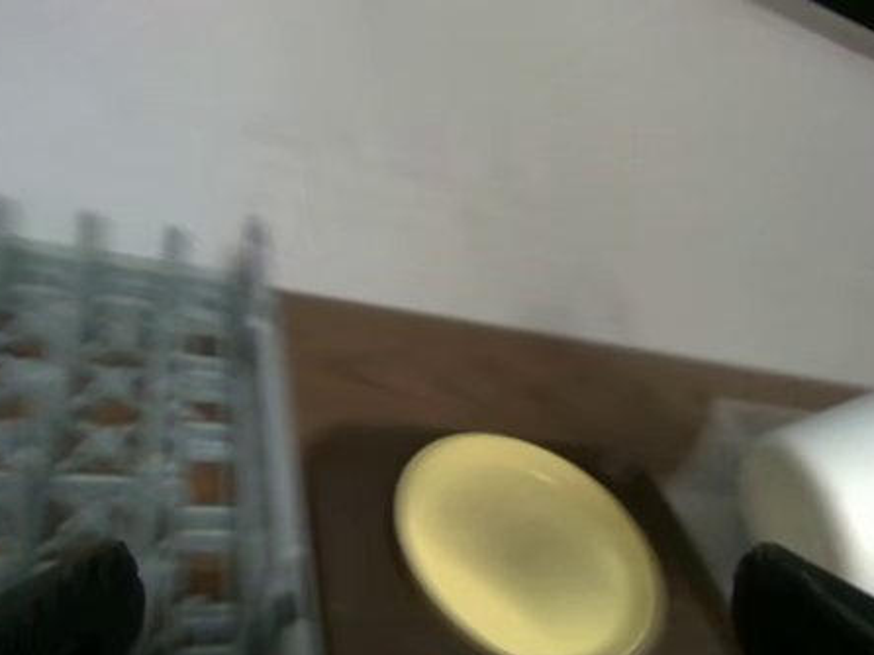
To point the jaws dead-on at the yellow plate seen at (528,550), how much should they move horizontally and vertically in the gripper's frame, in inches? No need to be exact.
Right by 3 in, down by 10 in.
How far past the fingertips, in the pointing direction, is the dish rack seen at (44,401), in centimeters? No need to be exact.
25 cm.
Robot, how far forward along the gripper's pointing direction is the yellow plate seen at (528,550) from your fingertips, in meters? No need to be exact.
0.27 m.
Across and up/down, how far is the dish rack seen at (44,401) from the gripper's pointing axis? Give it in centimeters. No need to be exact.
Left by 23 cm, down by 12 cm.
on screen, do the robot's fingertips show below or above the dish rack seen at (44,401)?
Below.
